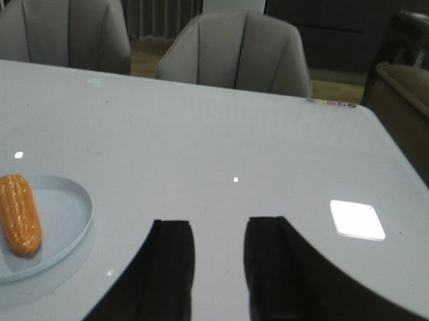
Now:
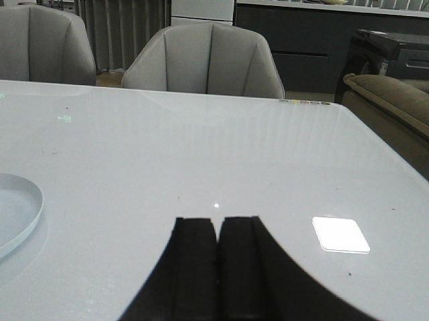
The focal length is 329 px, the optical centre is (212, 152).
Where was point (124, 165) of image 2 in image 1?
[159, 169]
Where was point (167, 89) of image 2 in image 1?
[197, 79]
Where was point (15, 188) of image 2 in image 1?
[67, 189]
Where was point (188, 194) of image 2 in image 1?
[215, 204]
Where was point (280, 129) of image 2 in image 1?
[304, 135]
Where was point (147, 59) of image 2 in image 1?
[180, 49]
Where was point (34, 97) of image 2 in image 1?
[76, 87]
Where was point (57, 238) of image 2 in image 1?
[105, 241]
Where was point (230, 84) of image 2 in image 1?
[260, 77]
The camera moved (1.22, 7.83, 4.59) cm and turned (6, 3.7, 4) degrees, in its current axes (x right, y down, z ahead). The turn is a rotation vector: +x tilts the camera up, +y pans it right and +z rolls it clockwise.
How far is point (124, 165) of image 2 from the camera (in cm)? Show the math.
Match in image 1: (159, 169)
Lens distortion: small
Without the rotation = (159, 169) rotated by (-6, -3.7, -4) degrees = (139, 209)
Parallax in y = 209 - 165 = 44 px
Pixels from centre = 209 - 152 = 57 px
Depth = (focal length * move down - pixels from centre * move ahead) / parallax = (329 * 7.83 - 57 * 4.59) / 44 = (2576.07 - 261.63) / 44 = 2314.44 / 44 = 52.6 cm
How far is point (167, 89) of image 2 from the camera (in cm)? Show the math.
Match in image 1: (197, 79)
Lens distortion: small
Without the rotation = (197, 79) rotated by (-6, -3.7, -4) degrees = (172, 116)
Parallax in y = 116 - 89 = 27 px
Pixels from centre = 116 - 152 = -36 px
Depth = (focal length * move down - pixels from centre * move ahead) / parallax = (329 * 7.83 - (-36) * 4.59) / 27 = (2576.07 - (-165.24)) / 27 = 2741.31 / 27 = 101.5 cm
